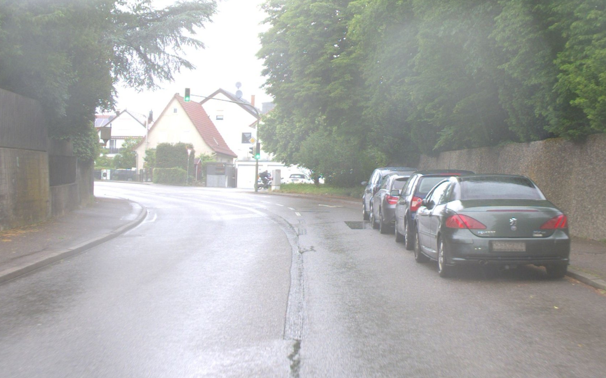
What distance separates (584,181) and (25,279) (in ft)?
47.5

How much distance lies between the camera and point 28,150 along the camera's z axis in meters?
27.6

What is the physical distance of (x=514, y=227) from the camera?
16.1 metres

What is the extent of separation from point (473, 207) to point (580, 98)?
9.85 m

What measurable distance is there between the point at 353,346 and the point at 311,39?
172 ft

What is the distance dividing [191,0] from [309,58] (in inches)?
376

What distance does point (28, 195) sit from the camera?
27.0 meters

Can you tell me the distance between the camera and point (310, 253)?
70.5 feet

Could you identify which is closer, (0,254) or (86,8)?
(0,254)

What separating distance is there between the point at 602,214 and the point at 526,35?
4.31m

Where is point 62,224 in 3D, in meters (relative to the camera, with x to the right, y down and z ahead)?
(-5.65, 0.83, 29.09)

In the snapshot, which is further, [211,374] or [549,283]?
[549,283]

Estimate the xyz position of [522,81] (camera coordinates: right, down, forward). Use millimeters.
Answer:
(5664, -2776, 31822)

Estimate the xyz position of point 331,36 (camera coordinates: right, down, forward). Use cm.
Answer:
(144, -758, 6177)

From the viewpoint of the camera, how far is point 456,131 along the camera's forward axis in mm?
42824

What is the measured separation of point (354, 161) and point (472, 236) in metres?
58.7

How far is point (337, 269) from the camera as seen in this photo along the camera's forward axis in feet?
60.7

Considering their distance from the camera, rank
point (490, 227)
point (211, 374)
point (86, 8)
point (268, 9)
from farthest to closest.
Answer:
point (268, 9), point (86, 8), point (490, 227), point (211, 374)

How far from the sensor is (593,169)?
85.9 ft

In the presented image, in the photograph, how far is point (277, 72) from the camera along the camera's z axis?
218 ft

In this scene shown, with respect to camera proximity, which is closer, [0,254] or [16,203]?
[0,254]

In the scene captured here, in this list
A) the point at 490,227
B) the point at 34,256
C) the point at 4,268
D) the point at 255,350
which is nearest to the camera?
the point at 255,350

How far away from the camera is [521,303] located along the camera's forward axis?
1392cm
